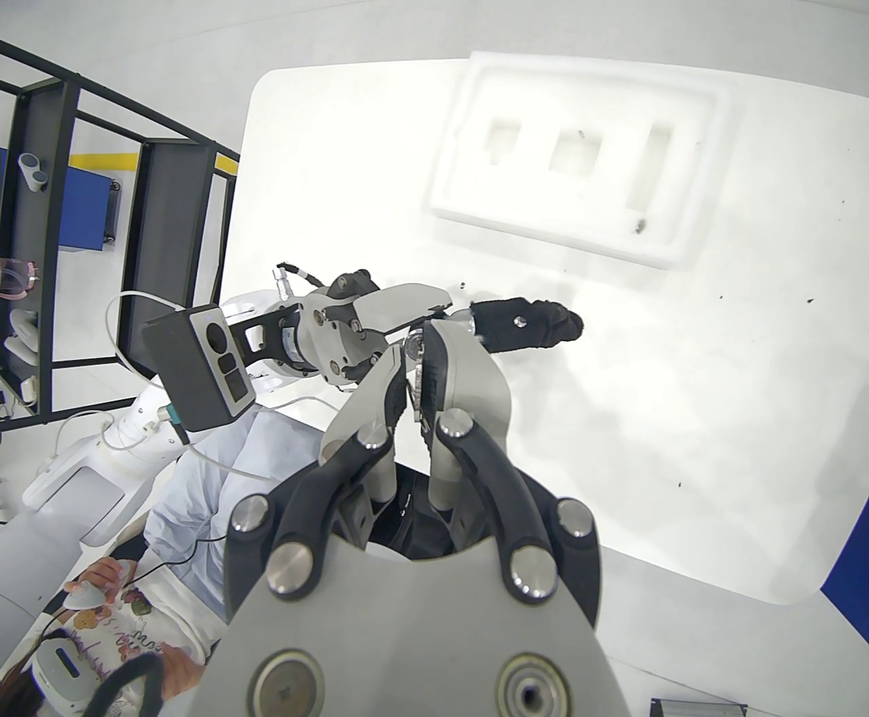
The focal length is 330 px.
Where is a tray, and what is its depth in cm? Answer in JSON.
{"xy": [544, 218], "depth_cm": 38.8}
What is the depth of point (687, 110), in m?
0.329
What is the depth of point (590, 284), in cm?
40.5
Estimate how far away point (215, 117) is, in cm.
158.9
